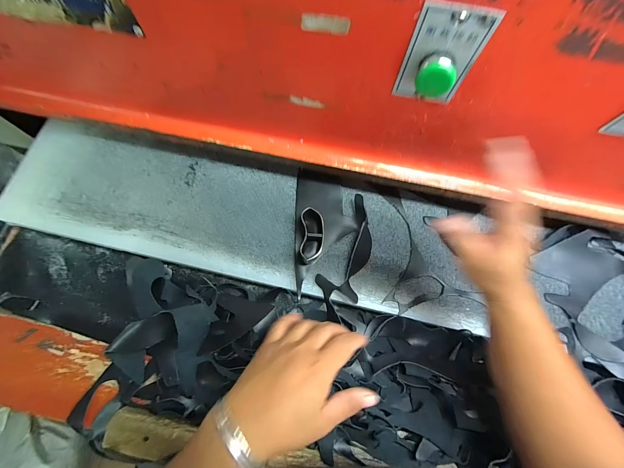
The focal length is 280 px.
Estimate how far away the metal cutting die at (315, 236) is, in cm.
43.6
